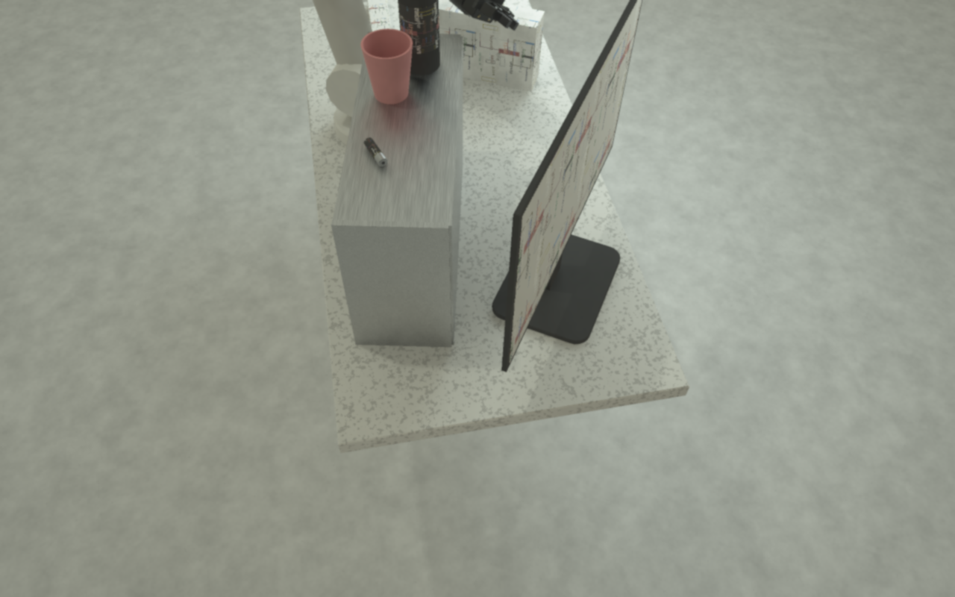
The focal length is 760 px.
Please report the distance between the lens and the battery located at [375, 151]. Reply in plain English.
The distance from the camera to the battery located at [375, 151] is 106 cm.
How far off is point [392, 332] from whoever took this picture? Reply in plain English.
The range from the camera to point [392, 332] is 118 cm.
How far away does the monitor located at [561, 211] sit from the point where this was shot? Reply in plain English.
Looking through the camera, the monitor located at [561, 211] is about 106 cm away.
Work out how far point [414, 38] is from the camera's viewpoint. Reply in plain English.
Measured from the camera, point [414, 38] is 113 cm away.
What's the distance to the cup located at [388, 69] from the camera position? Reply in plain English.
The cup located at [388, 69] sits 108 cm from the camera.
